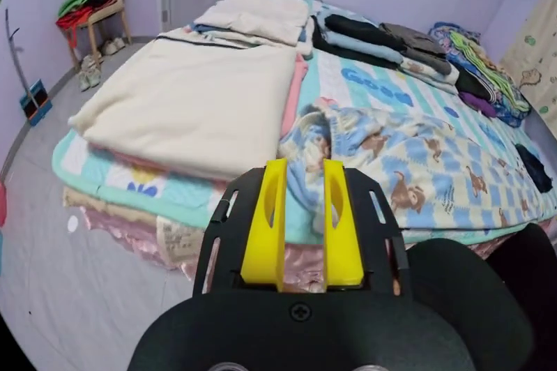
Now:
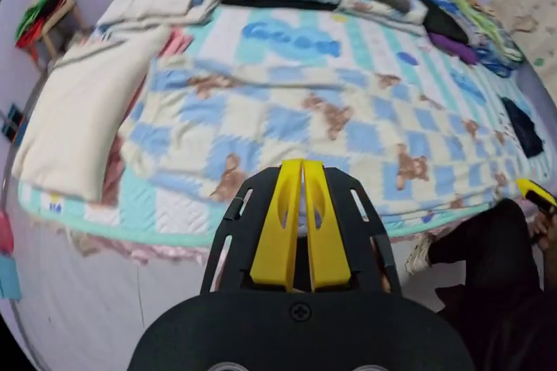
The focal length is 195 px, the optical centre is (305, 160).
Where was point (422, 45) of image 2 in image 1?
[457, 102]
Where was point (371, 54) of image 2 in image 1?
[430, 106]
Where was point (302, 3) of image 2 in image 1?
[375, 59]
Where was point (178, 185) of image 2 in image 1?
hidden
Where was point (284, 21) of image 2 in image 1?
[366, 71]
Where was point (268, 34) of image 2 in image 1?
[360, 80]
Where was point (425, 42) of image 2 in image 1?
[458, 99]
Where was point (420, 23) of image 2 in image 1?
[454, 83]
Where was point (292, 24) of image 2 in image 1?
[372, 75]
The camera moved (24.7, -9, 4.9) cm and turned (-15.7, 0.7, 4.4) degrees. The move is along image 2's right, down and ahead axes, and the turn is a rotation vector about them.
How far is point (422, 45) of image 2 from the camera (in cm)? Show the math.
Same point in image 1: (457, 102)
Lens distortion: too large to triangulate
Estimated depth ≈ 63.7 cm
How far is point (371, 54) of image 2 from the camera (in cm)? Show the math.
Same point in image 1: (430, 106)
Lens distortion: too large to triangulate
Estimated depth ≈ 51.2 cm
